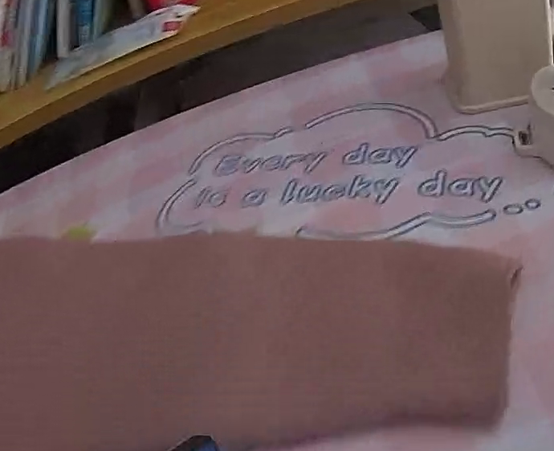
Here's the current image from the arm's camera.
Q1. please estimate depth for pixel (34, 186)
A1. 416mm

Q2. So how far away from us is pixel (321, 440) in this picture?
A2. 196mm

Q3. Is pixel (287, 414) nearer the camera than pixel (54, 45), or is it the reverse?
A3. pixel (287, 414)

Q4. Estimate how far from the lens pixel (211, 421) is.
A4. 209mm

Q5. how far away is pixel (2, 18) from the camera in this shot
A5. 440mm

